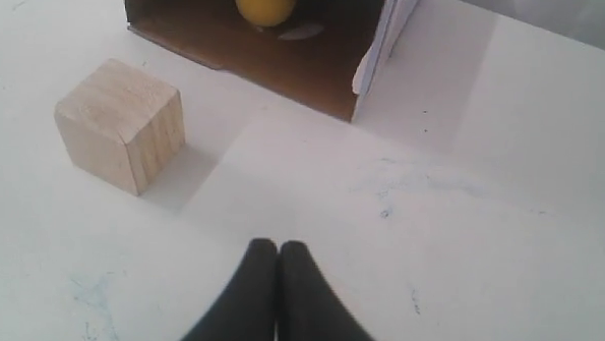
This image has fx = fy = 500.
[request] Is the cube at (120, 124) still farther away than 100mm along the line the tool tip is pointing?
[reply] yes
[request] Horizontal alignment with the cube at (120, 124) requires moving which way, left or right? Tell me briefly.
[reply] Left for the cube at (120, 124).
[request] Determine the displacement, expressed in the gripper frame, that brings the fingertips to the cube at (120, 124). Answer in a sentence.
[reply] The gripper should go 102mm left, 32mm down and 216mm forward.
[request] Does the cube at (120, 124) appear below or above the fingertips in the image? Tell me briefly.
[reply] In the image, the cube at (120, 124) is above the fingertips.
